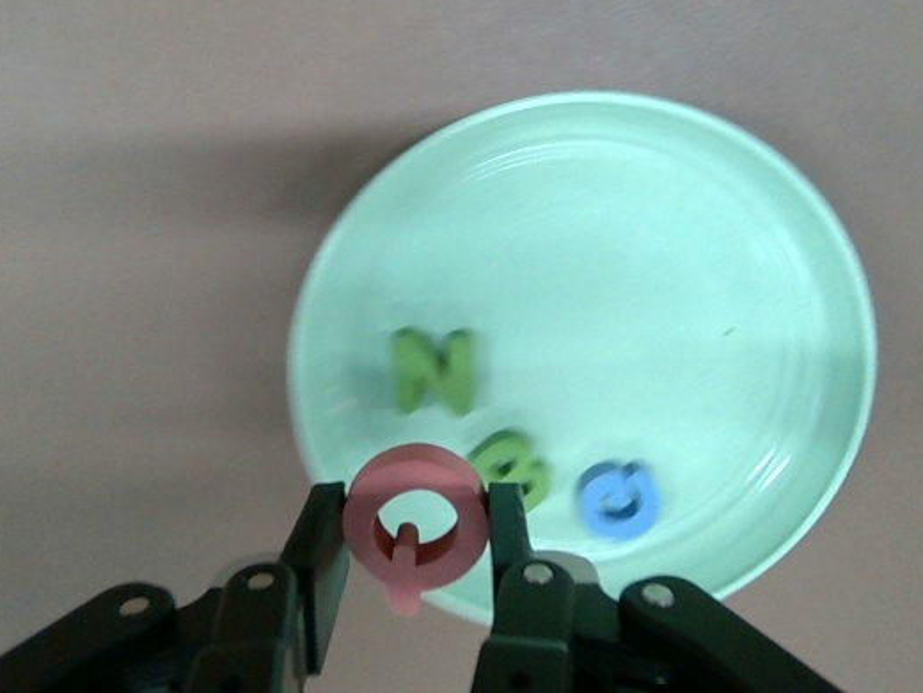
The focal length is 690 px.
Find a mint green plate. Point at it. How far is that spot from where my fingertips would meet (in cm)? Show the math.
Where the fingertips would meet: pixel (415, 519), depth ≈ 16.4 cm
Mint green plate: pixel (659, 292), depth ≈ 24.9 cm
Forward = object depth − fingertip depth = 24.9 − 16.4 = 8.5 cm
Right of the fingertips ≈ 8.3 cm
Down from the fingertips ≈ -5.1 cm
Total distance = √(forward² + right² + down²) = √(8.5² + 8.3² + (-5.1)²) = 12.9 cm
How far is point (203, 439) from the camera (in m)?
0.272
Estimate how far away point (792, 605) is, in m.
0.278
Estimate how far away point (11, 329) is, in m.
0.265
